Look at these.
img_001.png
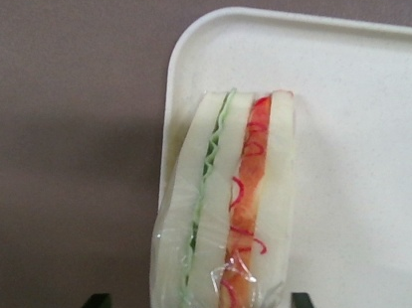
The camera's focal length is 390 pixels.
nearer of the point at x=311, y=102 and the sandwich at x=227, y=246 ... The sandwich at x=227, y=246.
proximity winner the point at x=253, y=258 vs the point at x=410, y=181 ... The point at x=253, y=258.
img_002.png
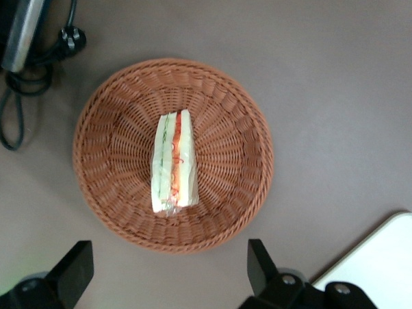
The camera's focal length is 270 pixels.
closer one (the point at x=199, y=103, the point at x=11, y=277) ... The point at x=199, y=103.
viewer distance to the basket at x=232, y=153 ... 42.1cm.
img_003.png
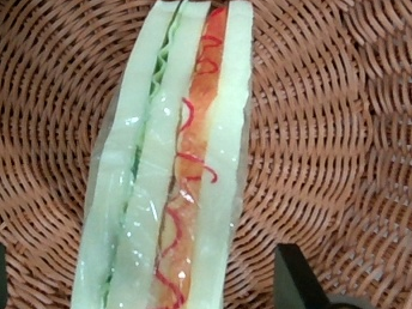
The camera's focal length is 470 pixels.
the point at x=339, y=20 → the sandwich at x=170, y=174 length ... 12.5cm.
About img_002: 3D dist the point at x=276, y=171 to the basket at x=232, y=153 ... 8.4cm.
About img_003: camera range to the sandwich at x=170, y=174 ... 16.2cm.
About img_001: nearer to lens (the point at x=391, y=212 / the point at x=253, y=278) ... The point at x=253, y=278.
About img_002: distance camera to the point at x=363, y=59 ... 39.7cm.
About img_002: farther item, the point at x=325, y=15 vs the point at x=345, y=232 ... The point at x=345, y=232.
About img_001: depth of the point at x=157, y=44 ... 21.6cm.
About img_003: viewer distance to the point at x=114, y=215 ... 15.4cm.
